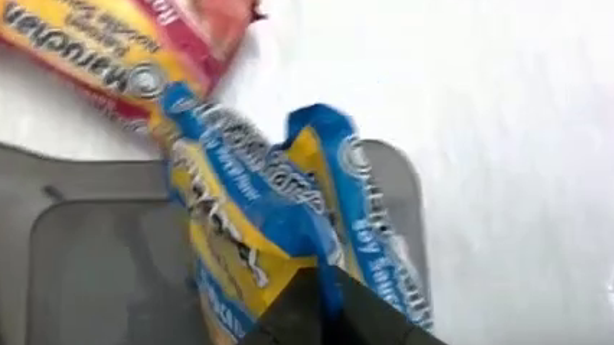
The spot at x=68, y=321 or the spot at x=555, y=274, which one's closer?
the spot at x=68, y=321
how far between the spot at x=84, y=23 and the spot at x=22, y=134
7.3cm
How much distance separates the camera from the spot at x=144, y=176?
26.4cm
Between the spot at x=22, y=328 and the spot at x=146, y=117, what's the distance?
12.9cm
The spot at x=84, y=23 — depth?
24.5cm
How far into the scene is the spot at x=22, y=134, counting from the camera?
25.6cm
